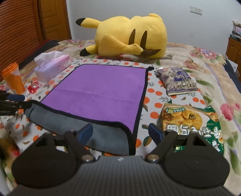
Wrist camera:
please estimate depth for the purple snack bag at x=176, y=81
[meters] Leave out the unit. -> 0.30
What distance is the point at x=72, y=181 from the camera at? [meters] Leave out the unit. -> 0.04
Please tell me the depth of the point at x=28, y=68 as seen from the camera. [meters] Leave out the unit. -> 0.51
